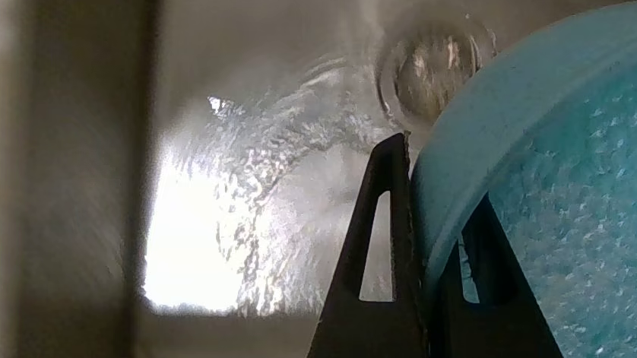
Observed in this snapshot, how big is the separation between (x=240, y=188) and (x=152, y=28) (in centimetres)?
13.9

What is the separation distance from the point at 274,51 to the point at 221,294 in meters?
0.207

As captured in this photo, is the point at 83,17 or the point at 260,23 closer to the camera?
the point at 83,17

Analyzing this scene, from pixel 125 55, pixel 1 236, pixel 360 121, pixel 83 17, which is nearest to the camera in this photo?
pixel 1 236

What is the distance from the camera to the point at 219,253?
0.427 m

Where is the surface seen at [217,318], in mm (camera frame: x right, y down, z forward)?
(-83, 118, 432)

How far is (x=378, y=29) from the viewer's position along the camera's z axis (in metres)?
0.419

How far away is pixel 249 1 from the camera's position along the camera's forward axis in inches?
15.75

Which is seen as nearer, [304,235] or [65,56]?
[65,56]

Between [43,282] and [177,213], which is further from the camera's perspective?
[177,213]

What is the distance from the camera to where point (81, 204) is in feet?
0.889

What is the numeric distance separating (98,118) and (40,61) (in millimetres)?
85

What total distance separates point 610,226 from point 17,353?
22.3 centimetres

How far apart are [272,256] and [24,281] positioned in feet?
0.794

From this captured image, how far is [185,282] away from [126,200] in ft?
0.292

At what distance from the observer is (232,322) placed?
17.10 inches

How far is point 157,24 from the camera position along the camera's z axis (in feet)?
1.268

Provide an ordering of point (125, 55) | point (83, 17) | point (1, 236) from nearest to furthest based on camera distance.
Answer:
point (1, 236), point (83, 17), point (125, 55)

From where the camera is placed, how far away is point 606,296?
0.146 m

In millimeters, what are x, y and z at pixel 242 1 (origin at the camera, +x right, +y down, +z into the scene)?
(-59, -139, 399)

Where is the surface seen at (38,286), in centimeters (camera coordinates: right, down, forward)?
(-11.8, 4.6, 22.3)

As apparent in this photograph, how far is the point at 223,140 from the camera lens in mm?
414

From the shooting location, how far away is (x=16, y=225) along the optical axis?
0.641ft
